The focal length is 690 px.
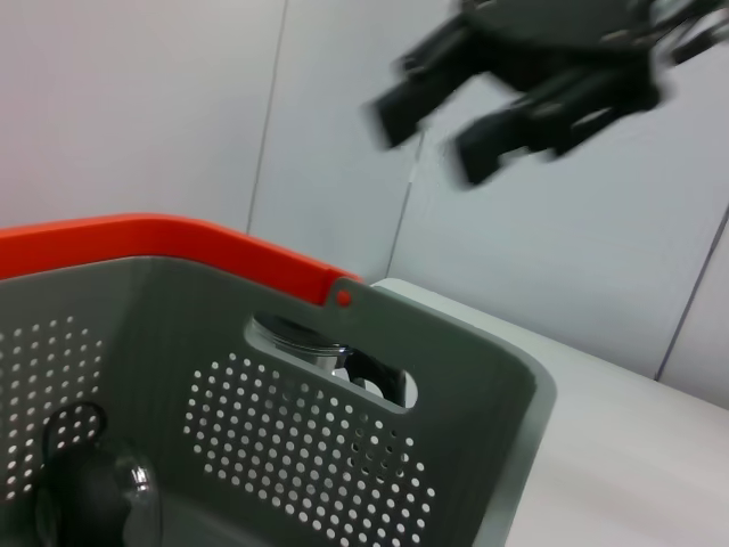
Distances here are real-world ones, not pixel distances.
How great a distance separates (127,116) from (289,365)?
19.9 centimetres

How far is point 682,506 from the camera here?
2.018ft

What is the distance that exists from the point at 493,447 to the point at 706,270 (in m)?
0.613

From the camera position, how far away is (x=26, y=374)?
36.9cm

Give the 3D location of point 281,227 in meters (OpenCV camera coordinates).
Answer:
(-0.076, -0.052, 0.701)

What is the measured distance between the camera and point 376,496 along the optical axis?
1.315ft

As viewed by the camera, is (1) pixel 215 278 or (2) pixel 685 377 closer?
(1) pixel 215 278

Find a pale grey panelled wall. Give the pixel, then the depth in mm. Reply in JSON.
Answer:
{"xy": [137, 103], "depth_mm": 464}

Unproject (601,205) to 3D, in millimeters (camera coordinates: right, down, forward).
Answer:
(306, -91, 874)

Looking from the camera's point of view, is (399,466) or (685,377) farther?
(685,377)

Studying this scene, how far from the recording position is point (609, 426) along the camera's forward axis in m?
0.724

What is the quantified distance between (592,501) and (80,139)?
486 mm

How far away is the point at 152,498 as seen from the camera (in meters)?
0.384

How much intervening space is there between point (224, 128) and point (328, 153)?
0.190 metres

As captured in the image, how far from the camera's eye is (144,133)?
18.90 inches

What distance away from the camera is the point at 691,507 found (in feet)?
2.023

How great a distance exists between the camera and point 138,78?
45.7 centimetres

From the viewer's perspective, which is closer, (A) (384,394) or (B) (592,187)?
(A) (384,394)
